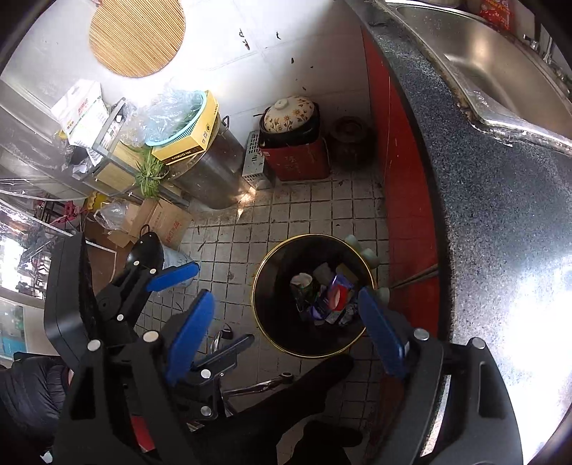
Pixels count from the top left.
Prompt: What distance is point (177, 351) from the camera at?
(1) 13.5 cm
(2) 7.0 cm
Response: (2) 7.0 cm

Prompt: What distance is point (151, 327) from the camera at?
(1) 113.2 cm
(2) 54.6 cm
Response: (1) 113.2 cm

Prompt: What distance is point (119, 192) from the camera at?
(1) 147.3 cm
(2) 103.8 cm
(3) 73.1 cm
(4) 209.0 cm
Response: (2) 103.8 cm

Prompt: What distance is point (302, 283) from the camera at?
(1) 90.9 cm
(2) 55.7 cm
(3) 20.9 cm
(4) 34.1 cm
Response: (2) 55.7 cm

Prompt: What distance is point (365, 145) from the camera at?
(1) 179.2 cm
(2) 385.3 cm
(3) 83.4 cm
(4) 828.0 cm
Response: (3) 83.4 cm

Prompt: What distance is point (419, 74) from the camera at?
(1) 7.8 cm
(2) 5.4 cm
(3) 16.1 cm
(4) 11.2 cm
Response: (3) 16.1 cm

